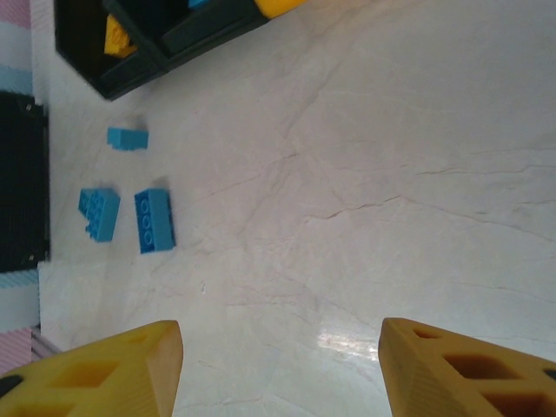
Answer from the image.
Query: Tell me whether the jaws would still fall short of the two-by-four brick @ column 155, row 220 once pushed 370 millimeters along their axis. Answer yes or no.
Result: no
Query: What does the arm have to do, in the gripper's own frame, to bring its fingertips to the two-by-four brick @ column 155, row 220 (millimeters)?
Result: left: 120 millimeters; down: 85 millimeters; forward: 228 millimeters
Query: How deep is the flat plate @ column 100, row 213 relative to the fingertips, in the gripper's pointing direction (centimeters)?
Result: 30.6 centimeters
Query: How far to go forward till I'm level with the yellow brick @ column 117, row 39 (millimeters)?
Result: 313 millimeters
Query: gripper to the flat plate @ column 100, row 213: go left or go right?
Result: left
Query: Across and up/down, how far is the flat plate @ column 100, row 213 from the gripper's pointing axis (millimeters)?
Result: left: 218 millimeters; down: 117 millimeters
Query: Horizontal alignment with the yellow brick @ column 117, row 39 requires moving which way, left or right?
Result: left
